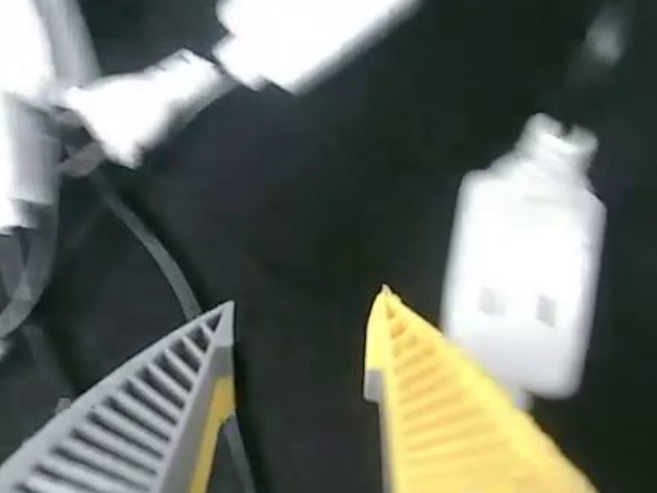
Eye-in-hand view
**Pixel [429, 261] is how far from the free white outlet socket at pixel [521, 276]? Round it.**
The free white outlet socket at pixel [521, 276] and pixel [429, 261] sit about 0.02m from each other.

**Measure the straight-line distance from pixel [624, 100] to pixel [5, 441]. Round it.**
distance from pixel [624, 100] to pixel [5, 441] is roughly 0.19m

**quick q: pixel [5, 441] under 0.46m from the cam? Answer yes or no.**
yes

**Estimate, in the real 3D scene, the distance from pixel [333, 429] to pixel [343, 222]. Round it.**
Pixel [343, 222] lies at a distance from pixel [333, 429] of about 0.05m.

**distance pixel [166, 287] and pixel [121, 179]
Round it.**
The Euclidean distance from pixel [166, 287] to pixel [121, 179] measures 0.04m.

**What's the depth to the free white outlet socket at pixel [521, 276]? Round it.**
The free white outlet socket at pixel [521, 276] lies at roughly 0.18m from the camera.

